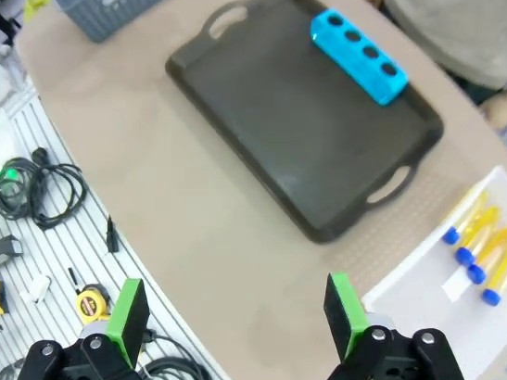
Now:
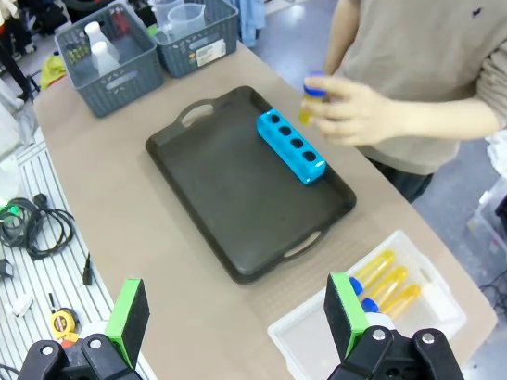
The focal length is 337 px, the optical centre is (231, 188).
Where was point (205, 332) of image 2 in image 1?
[278, 307]
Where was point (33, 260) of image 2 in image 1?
[44, 231]
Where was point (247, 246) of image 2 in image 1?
[320, 190]
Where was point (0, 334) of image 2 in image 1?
[21, 323]
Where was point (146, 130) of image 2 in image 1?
[164, 48]
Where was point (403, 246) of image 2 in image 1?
[503, 185]
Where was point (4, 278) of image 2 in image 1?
[13, 258]
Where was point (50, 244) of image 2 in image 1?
[60, 207]
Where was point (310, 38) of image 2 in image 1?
out of view
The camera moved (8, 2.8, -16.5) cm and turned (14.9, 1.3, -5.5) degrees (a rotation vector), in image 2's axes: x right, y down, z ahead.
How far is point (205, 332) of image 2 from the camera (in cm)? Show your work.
Same point in image 1: (278, 307)
Lens distortion: too large to triangulate
Estimated depth ≈ 55.9 cm
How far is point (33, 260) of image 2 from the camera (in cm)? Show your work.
Same point in image 1: (44, 231)
Lens distortion: too large to triangulate
Estimated depth ≈ 78.8 cm
